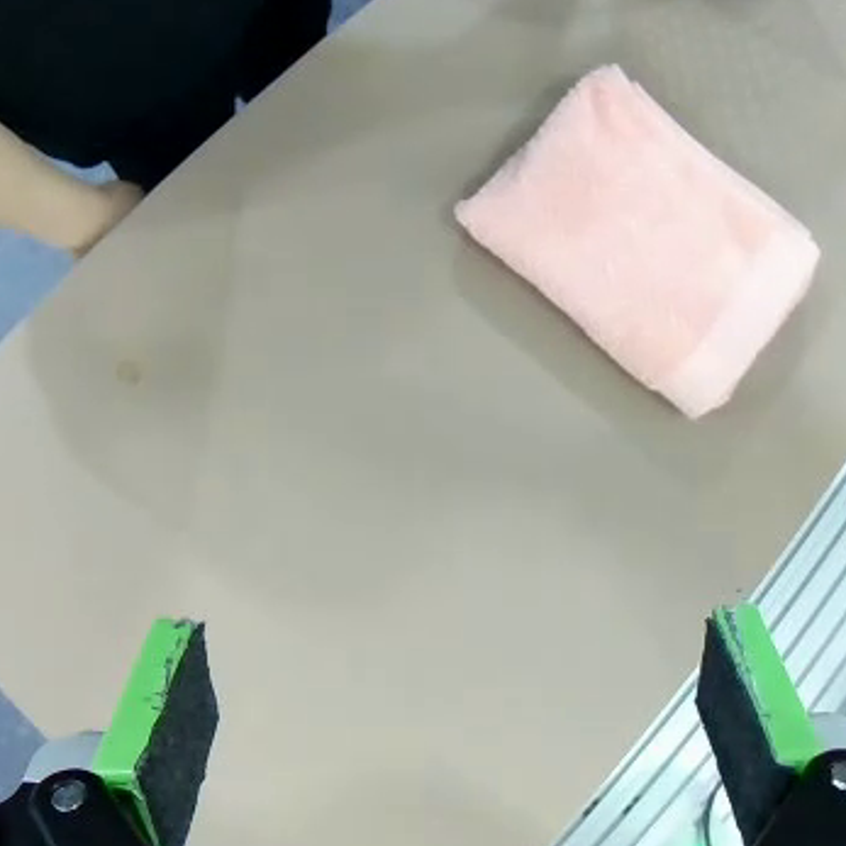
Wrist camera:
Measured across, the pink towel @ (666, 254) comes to 249mm.
